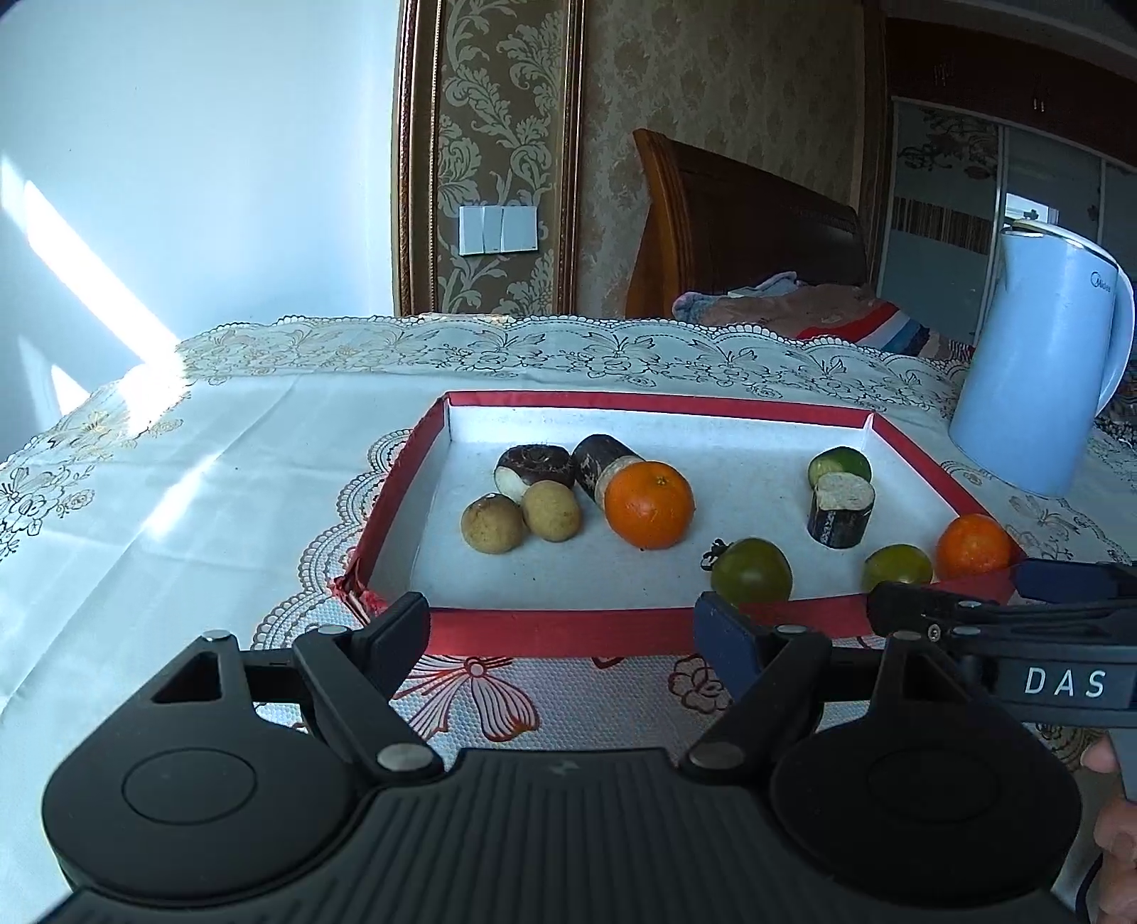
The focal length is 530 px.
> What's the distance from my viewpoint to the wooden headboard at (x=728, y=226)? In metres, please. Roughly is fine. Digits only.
1.29
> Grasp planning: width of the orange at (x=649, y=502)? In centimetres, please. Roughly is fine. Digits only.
4
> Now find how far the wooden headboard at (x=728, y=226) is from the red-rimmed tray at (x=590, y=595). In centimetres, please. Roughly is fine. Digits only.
136
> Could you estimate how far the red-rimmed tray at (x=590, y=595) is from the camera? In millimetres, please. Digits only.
228
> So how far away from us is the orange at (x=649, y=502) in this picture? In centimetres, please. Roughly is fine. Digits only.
24
